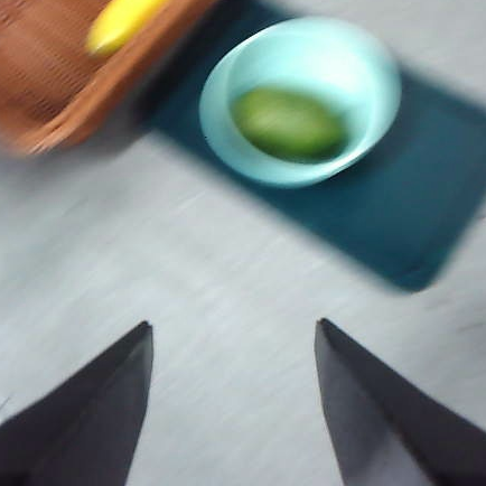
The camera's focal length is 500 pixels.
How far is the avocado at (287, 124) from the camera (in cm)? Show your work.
True size ≈ 8.5 cm
Endpoints: (231, 108), (345, 142)
Size in pixels = sqrt((345 - 231)^2 + (142 - 108)^2) = 119 px
Depth = focal length * true size / size in pixels = 500 * 8.5 / 119 = 35.7 cm
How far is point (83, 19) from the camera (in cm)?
45.7
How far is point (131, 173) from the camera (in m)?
0.410
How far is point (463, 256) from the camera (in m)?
0.350
